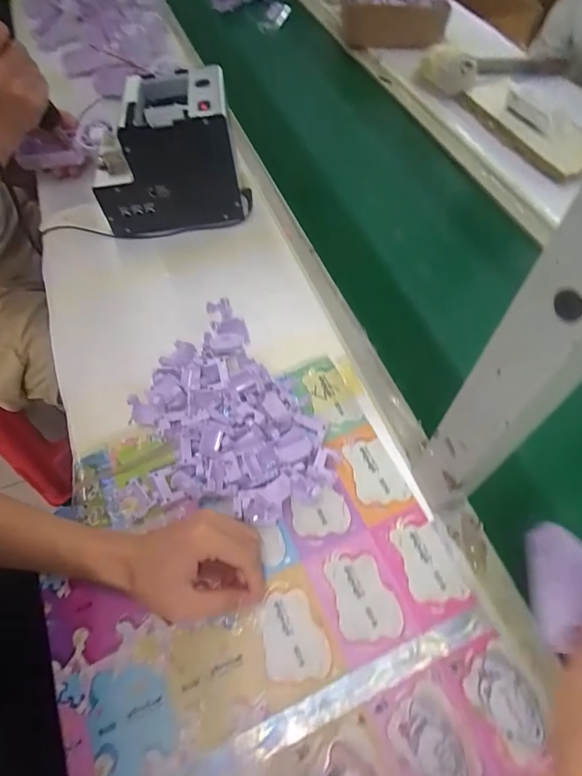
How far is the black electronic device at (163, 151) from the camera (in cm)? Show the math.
Endpoints: (174, 72), (174, 234)
True size ≈ 21.8 cm
Apparent size = 234 - 72 = 162 px
Focal length ≈ 450 px
Depth = focal length * true size / apparent size = 450 * 21.8 / 162 = 60.6 cm
